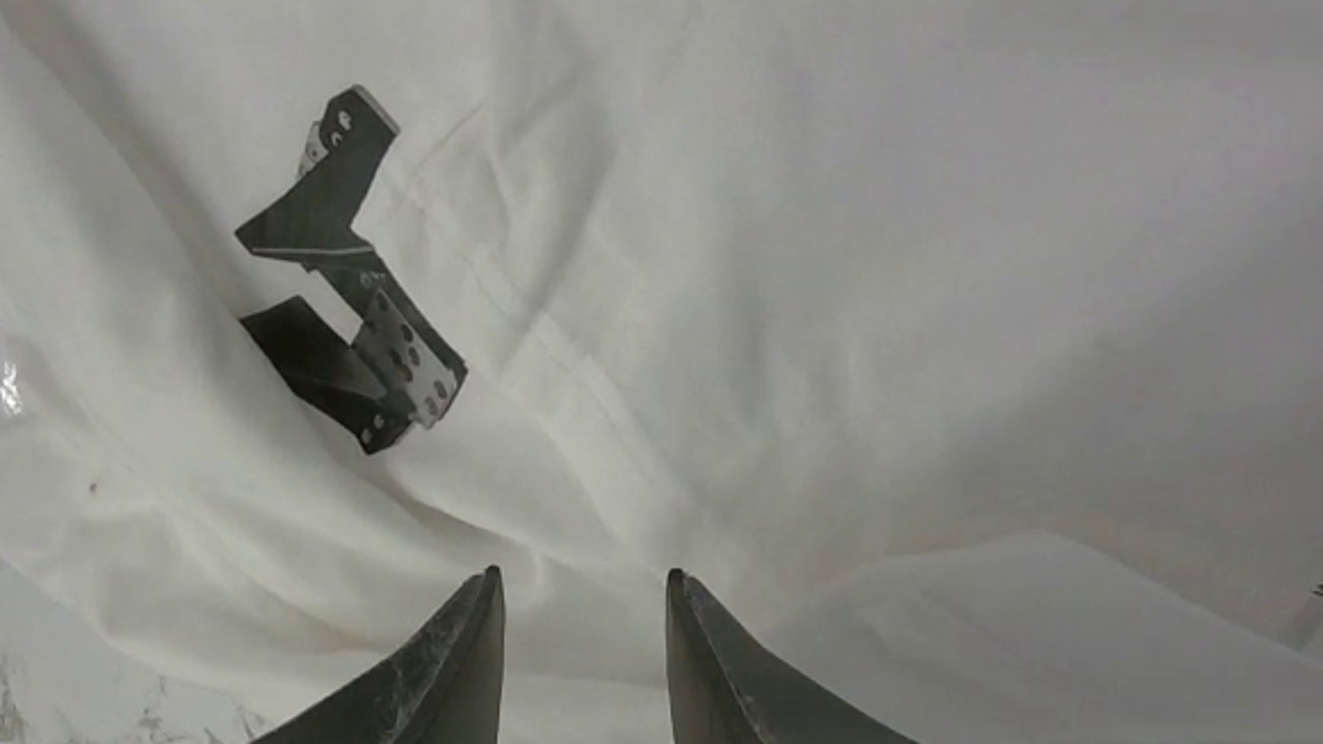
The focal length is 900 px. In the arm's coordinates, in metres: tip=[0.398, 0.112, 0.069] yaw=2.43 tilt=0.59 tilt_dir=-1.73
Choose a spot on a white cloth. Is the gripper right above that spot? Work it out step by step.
White cloth: pixel (838, 254)
Where the gripper would land: (662, 493)
Offset right in the image ≈ 0.032 m
Offset up in the image ≈ 0.053 m
Image right, in the arm's axes = (cos(yaw), sin(yaw)) = (cos(2.43), sin(2.43)) = (-0.757, 0.653)
Image up, in the arm's axes = (-sin(yaw), cos(yaw)) = (-0.653, -0.757)
Move = offset right × image right + offset up × image up = 0.032 × (-0.757, 0.653) + 0.053 × (-0.653, -0.757) = (-0.059, -0.019) m
Target = tip + move = (0.398, 0.112) + (-0.059, -0.019) = (0.339, 0.093) m
Distance to move = √((-0.059)² + (-0.019)²) = 0.062 m
Lined up (within 0.02 m)? 0.062 ≥ 0.02, so no
